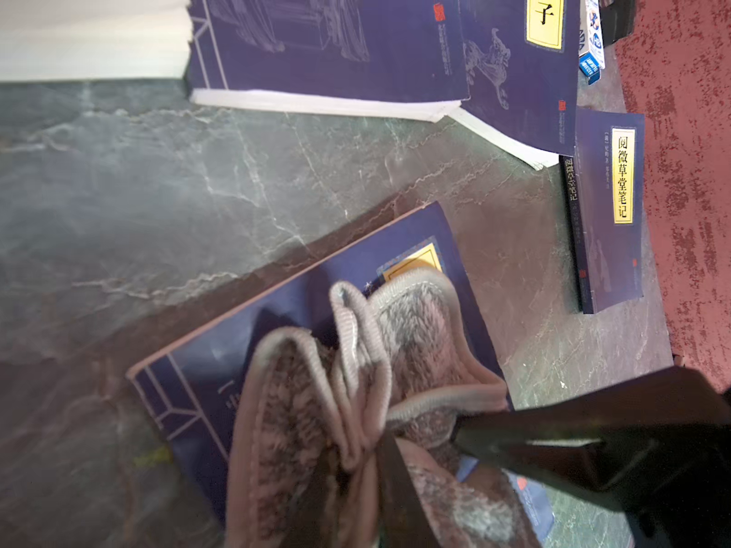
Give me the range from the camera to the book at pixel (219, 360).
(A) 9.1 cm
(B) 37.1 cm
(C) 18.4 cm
A

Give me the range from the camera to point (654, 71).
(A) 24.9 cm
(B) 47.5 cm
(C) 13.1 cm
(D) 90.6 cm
B

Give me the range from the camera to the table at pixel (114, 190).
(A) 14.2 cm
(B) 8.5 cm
B

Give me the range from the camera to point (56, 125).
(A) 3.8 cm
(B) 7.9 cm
B

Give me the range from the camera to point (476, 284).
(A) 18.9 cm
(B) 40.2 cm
A

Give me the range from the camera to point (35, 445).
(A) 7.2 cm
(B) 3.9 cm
A

